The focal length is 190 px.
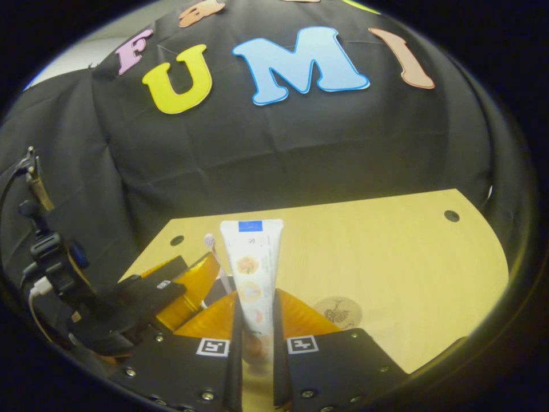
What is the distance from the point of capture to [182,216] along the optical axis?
2.573ft

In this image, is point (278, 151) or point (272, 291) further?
point (278, 151)

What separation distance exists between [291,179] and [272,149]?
129 millimetres

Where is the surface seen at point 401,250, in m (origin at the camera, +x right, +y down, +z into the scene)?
(0.272, 0.101, 0.310)

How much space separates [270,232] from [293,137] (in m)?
0.49

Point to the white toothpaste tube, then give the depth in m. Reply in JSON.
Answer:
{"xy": [253, 263], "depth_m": 0.107}

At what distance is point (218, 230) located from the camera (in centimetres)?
55.4

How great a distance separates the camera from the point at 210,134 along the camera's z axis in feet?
1.86

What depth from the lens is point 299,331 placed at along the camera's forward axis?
0.254 feet

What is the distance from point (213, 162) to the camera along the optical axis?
0.62 meters

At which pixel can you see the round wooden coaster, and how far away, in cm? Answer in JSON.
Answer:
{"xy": [338, 312], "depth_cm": 23.7}

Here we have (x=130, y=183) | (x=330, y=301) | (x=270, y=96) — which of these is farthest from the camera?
(x=130, y=183)

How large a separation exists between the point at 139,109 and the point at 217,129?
405 mm

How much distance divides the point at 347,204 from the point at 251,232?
1.566 feet

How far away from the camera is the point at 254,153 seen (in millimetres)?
582

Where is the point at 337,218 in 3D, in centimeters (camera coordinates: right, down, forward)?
(17.1, 3.6, 47.4)

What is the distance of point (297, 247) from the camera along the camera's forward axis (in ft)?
1.36

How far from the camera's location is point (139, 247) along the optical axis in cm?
83.8

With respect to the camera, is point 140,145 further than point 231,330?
Yes
